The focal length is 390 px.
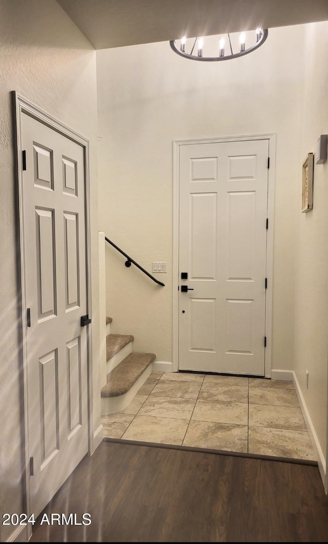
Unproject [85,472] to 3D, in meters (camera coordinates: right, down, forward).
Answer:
(-0.46, 1.17, 2.26)

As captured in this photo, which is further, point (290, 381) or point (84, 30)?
point (290, 381)

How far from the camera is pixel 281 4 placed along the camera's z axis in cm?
193

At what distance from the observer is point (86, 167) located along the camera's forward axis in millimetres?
2352

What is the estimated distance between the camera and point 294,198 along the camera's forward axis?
3676mm

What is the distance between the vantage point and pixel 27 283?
1.77m

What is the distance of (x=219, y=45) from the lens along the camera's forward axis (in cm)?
371

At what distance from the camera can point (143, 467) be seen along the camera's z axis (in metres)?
2.32

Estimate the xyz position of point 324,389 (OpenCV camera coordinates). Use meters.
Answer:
(0.92, 0.67, 2.23)

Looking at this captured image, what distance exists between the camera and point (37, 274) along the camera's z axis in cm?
187

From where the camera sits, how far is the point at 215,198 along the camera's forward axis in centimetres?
385

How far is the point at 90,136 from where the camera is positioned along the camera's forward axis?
7.96 ft

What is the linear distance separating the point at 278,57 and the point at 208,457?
3439mm

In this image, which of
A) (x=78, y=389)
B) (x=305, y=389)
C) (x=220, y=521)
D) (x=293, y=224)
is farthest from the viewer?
(x=293, y=224)

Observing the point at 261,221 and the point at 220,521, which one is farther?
the point at 261,221

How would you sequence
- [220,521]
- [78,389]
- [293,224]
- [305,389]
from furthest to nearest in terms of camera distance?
[293,224], [305,389], [78,389], [220,521]

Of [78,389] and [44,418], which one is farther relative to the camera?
[78,389]

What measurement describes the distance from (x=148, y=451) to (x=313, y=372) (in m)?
1.21

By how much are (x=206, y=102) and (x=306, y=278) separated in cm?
200

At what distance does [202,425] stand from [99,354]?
94 cm

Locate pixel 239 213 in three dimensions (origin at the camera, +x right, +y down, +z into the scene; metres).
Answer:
(0.73, -0.57, 3.80)

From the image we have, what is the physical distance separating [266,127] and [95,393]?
9.27 ft

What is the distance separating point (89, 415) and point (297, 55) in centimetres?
351
